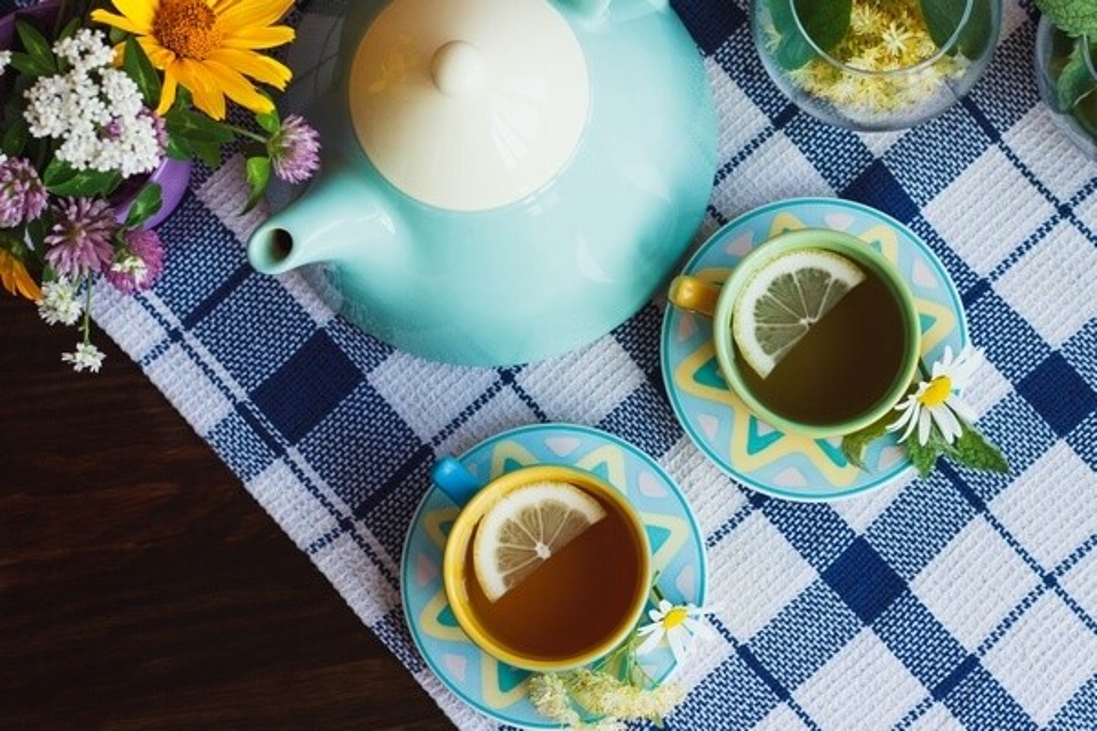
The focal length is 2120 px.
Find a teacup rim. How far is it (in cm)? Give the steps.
Pixel: (840, 247)
Edges: (759, 243), (882, 417)
Size in pixels = sqrt((882 - 759)^2 + (417 - 243)^2) = 213 px
Real size ≈ 8.9 cm
Depth = focal length * real size / size in pixels = 2120 * 8.9 / 213 = 88.6 cm
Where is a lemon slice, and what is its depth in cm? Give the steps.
Pixel: (788, 302)
Edges: (739, 349), (838, 254)
Size in pixels = sqrt((838 - 739)^2 + (349 - 254)^2) = 137 px
Real size ≈ 5.8 cm
Depth = focal length * real size / size in pixels = 2120 * 5.8 / 137 = 89.8 cm
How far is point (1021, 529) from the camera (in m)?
0.94
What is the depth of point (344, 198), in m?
0.81
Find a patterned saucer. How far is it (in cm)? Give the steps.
Pixel: (735, 421)
Edges: (732, 476), (878, 212)
Size in pixels = sqrt((878 - 732)^2 + (476 - 212)^2) = 302 px
Real size ≈ 13.1 cm
Depth = focal length * real size / size in pixels = 2120 * 13.1 / 302 = 92.0 cm
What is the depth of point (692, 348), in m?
0.92
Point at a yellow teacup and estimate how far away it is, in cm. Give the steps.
Pixel: (554, 589)
Edges: (432, 477), (635, 625)
Size in pixels = sqrt((635 - 432)^2 + (625 - 477)^2) = 251 px
Real size ≈ 10.7 cm
Depth = focal length * real size / size in pixels = 2120 * 10.7 / 251 = 90.4 cm
